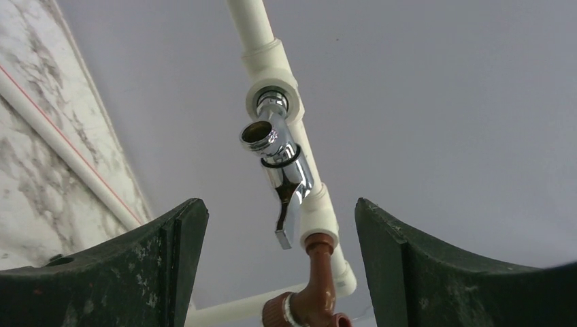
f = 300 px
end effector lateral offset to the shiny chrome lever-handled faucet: 0.5 cm left
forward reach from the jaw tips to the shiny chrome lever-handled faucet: 1.8 cm
